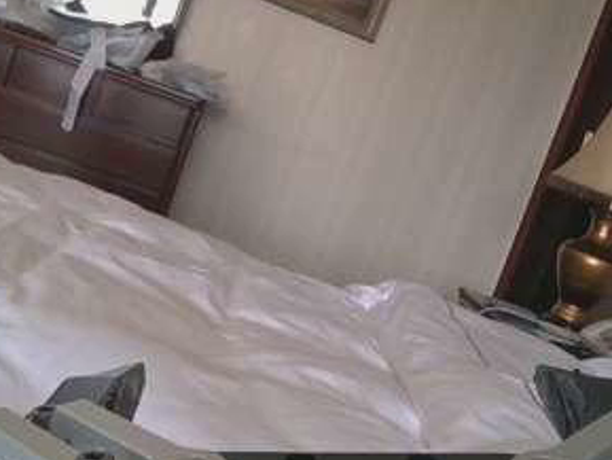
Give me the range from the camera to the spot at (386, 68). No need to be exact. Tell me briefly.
13 feet.
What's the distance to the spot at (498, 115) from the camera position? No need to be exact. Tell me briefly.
Maybe 13 feet.
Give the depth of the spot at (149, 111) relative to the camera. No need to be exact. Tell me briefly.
Its depth is about 11 feet.
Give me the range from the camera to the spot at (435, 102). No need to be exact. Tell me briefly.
Its depth is about 13 feet.
